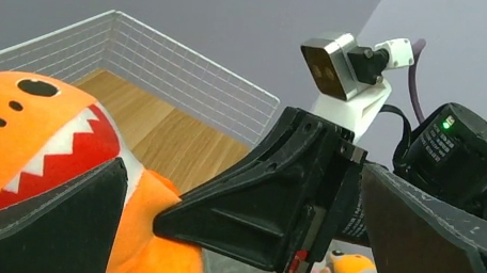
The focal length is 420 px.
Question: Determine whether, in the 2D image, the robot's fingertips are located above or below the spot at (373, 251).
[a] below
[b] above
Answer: [b] above

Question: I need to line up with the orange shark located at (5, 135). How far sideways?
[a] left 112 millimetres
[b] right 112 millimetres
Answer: [a] left 112 millimetres

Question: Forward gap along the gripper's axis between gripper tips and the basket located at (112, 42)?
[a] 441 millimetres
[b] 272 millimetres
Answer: [b] 272 millimetres

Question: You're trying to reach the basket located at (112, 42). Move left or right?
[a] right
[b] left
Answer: [b] left

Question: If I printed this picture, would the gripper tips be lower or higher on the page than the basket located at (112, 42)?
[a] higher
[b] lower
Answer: [b] lower

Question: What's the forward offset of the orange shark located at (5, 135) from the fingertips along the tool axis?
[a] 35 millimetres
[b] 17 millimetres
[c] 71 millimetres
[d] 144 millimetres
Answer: [a] 35 millimetres

